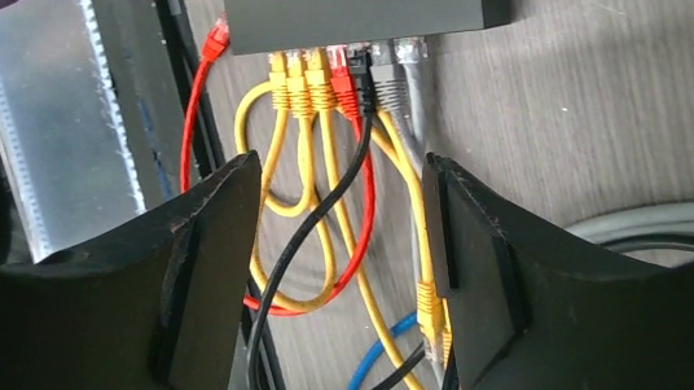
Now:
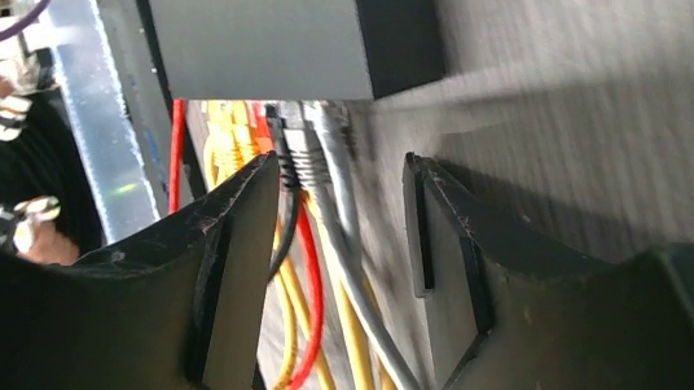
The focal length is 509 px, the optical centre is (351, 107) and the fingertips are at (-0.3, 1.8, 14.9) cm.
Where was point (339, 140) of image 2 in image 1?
[423, 68]
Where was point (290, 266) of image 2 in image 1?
[341, 201]
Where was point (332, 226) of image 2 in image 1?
[407, 136]
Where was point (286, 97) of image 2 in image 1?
[383, 38]
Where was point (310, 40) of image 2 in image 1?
out of view
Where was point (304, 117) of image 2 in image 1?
[394, 54]
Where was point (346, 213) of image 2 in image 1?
[420, 125]
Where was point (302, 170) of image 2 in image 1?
[385, 96]
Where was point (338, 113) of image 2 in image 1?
[422, 50]
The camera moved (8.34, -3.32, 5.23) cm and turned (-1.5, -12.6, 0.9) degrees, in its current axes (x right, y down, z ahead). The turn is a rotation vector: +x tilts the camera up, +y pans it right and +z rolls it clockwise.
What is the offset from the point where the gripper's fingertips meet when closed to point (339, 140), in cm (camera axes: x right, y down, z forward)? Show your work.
Match in image 1: (423, 68)
Lens distortion: small
With the camera's turn undone = (423, 68) rotated by (1.5, 12.6, -0.9) degrees = (542, 50)
Disparity in x = 542 - 339 = 203 px
Pixels from centre = 542 - 351 = 191 px
Depth = (focal length × move right - pixels from centre × move ahead) / disparity = (509 × 8.34 - 191 × 5.23) / 203 = (4245.06 - 998.93) / 203 = 3246.13 / 203 = 16.0 cm
Right of the camera = (x - centre x) × depth / focal length = (339 - 351) × 16.0 / 509 = -0.4 cm
Down from the camera = (y - centre y) × depth / focal length = (140 - 107) × 16.0 / 509 = 1.0 cm
From the fingertips = (right, down, depth) - fingertips = (-0.4, 1.0, 16.0) - (-0.3, 1.8, 14.9) = (-0.1, -0.8, 1.1) cm
Would the fingertips close on that exact spot? maybe
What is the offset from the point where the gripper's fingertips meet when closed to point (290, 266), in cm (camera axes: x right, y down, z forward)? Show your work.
Match in image 1: (341, 201)
Lens distortion: small
With the camera's turn undone = (341, 201) rotated by (1.5, 12.6, -0.9) degrees = (456, 188)
Disparity in x = 456 - 290 = 166 px
Pixels from centre = 456 - 351 = 105 px
Depth = (focal length × move right - pixels from centre × move ahead) / disparity = (509 × 8.34 - 105 × 5.23) / 166 = (4245.06 - 549.15) / 166 = 3695.91 / 166 = 22.3 cm
Right of the camera = (x - centre x) × depth / focal length = (290 - 351) × 22.3 / 509 = -2.7 cm
Down from the camera = (y - centre y) × depth / focal length = (266 - 107) × 22.3 / 509 = 7.0 cm
From the fingertips = (right, down, depth) - fingertips = (-2.7, 7.0, 22.3) - (-0.3, 1.8, 14.9) = (-2.4, 5.2, 7.4) cm
Would the fingertips close on that exact spot? no
